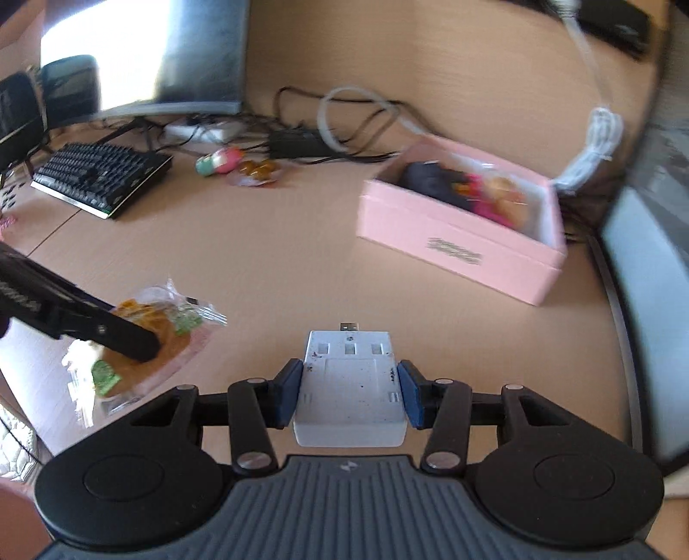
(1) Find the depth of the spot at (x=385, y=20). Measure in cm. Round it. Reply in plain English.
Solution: Somewhere near 35 cm.
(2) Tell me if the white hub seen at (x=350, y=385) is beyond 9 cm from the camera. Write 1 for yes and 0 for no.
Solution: 1
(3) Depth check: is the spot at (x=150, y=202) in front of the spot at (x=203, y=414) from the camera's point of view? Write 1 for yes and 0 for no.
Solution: 0
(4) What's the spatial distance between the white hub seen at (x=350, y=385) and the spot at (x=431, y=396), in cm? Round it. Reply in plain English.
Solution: Just about 4 cm.
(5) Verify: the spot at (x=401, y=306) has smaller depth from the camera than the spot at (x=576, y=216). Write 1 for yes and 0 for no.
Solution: 1
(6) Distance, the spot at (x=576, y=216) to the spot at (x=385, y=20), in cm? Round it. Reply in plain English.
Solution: Looks like 42 cm.
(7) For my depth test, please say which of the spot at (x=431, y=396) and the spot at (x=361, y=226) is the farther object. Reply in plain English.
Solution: I'd go with the spot at (x=361, y=226).
